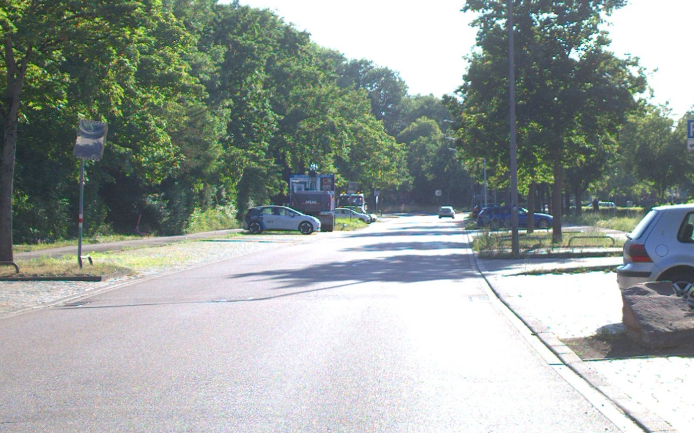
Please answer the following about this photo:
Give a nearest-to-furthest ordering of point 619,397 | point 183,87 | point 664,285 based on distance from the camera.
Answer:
point 619,397 → point 664,285 → point 183,87

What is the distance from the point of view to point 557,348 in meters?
19.1

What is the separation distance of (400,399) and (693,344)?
14.0 ft

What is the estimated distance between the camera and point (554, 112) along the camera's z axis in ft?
191

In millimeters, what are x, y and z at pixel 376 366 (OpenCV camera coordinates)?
(285, 1448, 16770)

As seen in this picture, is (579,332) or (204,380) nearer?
(204,380)

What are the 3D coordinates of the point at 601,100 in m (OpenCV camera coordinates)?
(8.50, -3.85, 57.63)

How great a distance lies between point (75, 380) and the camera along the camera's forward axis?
15.6 metres

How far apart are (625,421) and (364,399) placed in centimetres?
226

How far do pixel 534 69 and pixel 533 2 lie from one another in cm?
248

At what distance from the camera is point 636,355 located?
17445mm

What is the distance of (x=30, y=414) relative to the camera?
13053mm

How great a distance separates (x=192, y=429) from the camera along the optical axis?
11.9 meters

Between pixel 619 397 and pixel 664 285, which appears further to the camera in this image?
pixel 664 285

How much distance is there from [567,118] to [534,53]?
2469 millimetres

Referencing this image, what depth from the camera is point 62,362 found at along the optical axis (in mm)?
17519

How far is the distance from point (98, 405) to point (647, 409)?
14.0 ft

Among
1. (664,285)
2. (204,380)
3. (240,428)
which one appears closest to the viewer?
(240,428)

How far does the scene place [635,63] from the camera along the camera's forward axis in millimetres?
59906

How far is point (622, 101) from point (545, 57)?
2.94 metres

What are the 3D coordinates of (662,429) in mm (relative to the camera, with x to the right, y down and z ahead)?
(2180, 1470, 11931)

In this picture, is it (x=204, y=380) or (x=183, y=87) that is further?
(x=183, y=87)

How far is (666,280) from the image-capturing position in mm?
20824
